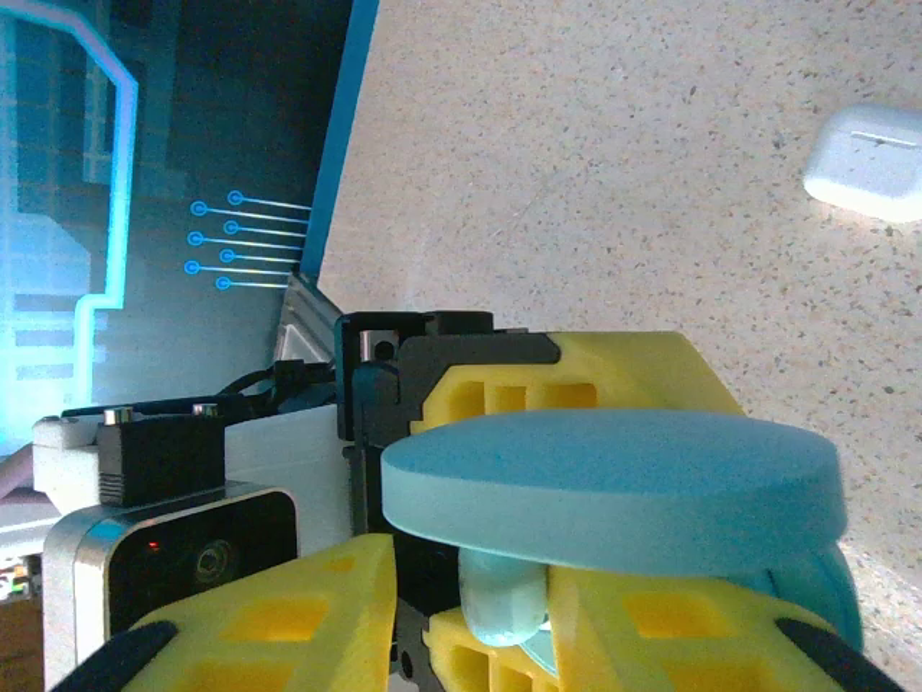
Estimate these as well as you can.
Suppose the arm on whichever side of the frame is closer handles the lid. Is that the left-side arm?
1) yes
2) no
2
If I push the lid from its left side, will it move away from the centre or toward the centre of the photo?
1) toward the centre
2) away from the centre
2
